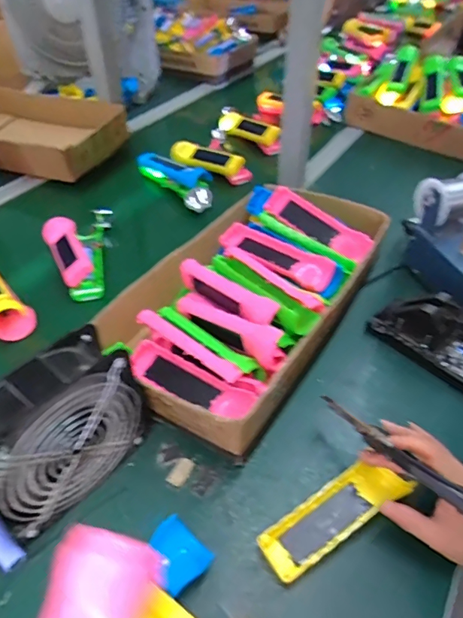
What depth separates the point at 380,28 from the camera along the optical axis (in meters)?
1.52

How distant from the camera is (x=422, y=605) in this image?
389 mm

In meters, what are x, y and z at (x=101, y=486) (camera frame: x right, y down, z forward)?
(-0.127, 0.173, 0.454)

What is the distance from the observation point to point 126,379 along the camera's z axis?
1.418ft

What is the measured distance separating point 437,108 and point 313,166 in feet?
1.08

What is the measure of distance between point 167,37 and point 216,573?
1.34 metres

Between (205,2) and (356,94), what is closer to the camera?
(356,94)

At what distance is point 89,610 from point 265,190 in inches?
23.58

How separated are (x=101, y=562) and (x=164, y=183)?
0.74m

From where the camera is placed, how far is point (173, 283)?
1.961 feet

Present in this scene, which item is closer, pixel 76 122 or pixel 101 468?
pixel 101 468

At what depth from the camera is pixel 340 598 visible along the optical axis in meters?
0.39

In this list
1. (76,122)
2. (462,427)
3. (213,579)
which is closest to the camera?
(213,579)

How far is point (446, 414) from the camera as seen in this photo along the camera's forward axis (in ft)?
1.73

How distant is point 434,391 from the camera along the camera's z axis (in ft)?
1.78

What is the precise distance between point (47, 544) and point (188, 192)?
0.59 metres

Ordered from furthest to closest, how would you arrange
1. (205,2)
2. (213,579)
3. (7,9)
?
(205,2) > (7,9) > (213,579)

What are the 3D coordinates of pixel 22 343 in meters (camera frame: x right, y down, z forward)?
(-0.274, 0.046, 0.606)

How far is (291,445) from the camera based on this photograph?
50.7cm

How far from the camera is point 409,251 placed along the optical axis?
685 mm

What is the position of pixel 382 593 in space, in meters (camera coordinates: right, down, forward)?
(0.129, 0.243, 0.395)

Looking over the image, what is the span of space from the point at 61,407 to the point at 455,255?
1.689ft

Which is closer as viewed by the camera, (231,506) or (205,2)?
(231,506)
